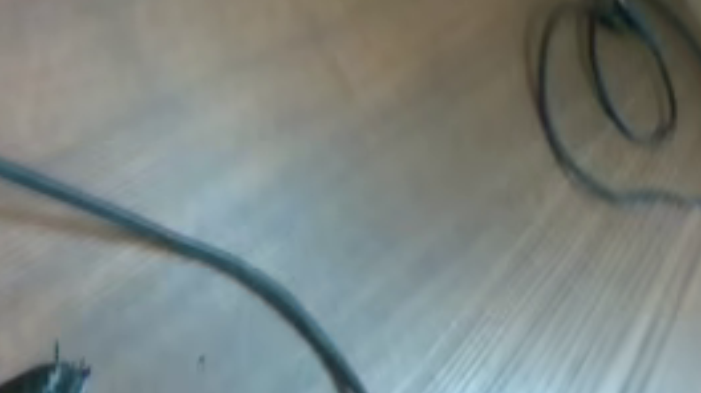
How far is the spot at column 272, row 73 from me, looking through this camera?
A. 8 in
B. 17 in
B. 17 in
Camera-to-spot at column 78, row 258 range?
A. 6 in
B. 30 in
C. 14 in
C. 14 in
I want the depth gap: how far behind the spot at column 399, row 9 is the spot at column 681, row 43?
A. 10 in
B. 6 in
A. 10 in
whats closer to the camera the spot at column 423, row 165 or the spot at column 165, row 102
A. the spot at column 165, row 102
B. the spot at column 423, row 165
A. the spot at column 165, row 102
